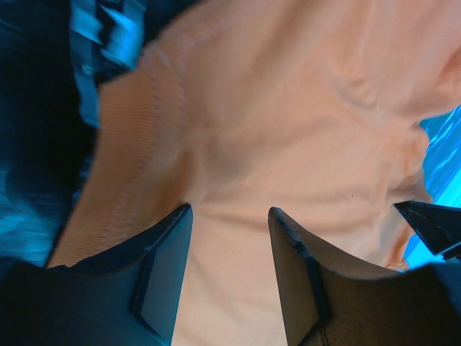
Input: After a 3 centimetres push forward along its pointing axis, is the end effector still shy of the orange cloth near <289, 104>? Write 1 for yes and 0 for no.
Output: 1
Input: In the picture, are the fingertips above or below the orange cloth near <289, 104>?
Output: The fingertips appear below the orange cloth near <289, 104> in the picture.
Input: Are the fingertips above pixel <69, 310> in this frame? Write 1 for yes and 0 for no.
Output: 1.
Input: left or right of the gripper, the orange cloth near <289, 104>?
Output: My answer: right.
